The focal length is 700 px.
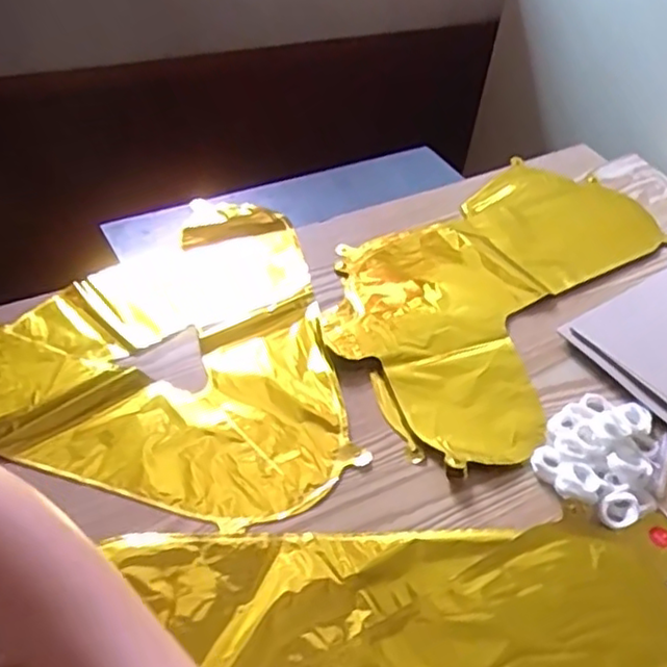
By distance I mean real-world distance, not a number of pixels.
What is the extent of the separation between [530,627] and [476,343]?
243 millimetres

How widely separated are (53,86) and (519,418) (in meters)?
0.773

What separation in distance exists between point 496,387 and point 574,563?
0.505ft

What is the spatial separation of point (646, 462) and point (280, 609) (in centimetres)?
28.6

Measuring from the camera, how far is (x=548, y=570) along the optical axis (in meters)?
0.457

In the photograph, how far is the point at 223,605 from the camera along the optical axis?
1.403ft

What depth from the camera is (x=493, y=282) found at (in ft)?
2.167

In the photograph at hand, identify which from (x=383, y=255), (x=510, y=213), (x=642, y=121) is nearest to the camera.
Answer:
(x=383, y=255)

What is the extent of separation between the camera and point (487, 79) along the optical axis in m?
1.139

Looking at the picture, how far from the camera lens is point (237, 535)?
1.497 feet

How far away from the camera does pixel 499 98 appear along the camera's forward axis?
1156mm

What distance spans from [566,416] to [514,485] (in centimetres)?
8.0

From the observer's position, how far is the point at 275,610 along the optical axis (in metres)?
0.427

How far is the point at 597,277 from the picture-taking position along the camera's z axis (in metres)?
0.682

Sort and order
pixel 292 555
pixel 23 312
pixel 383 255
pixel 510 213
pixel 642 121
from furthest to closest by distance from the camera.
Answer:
pixel 642 121 → pixel 510 213 → pixel 383 255 → pixel 23 312 → pixel 292 555

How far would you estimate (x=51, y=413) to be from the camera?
511mm

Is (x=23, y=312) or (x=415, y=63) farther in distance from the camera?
(x=415, y=63)

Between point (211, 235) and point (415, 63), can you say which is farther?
point (415, 63)

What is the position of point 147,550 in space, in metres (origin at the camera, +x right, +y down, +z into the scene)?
(-0.118, 0.138, 0.446)

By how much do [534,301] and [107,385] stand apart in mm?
379

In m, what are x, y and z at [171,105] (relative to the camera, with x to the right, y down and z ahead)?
(-0.218, -0.306, 0.951)

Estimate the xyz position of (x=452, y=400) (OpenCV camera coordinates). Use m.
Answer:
(0.094, 0.053, 0.555)

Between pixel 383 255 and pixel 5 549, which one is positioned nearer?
pixel 5 549
